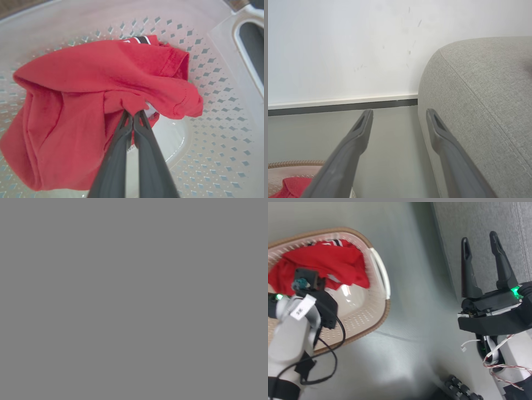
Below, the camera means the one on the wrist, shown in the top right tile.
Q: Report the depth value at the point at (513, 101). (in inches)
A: 5.9 inches from the camera.
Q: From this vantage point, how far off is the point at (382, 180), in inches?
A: Roughly 15.2 inches from the viewpoint.
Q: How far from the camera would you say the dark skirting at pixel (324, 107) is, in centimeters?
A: 60.4 centimeters, roughly.
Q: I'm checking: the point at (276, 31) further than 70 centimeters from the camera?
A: no
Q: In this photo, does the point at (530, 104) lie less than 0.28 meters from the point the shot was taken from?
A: yes
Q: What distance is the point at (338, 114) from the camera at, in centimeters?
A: It's 60.7 centimeters away.
